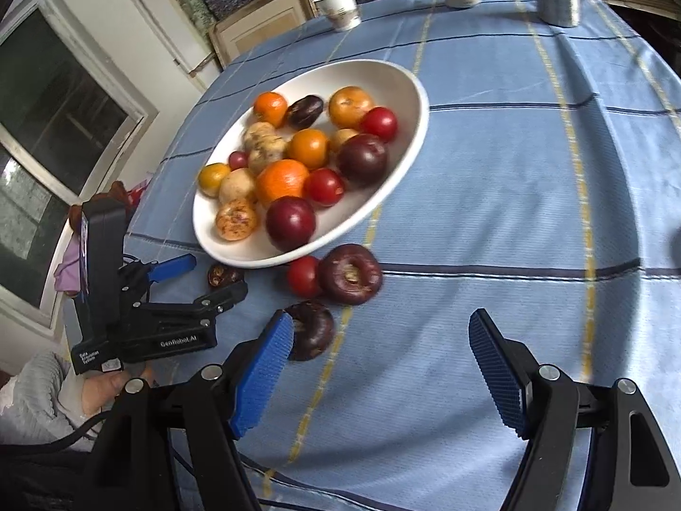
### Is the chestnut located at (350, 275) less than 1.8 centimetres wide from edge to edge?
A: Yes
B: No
B

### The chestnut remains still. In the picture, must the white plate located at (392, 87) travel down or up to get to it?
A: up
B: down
B

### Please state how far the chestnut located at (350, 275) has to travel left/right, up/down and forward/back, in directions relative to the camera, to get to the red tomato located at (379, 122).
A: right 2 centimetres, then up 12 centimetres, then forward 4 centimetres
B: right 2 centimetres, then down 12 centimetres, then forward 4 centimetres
A

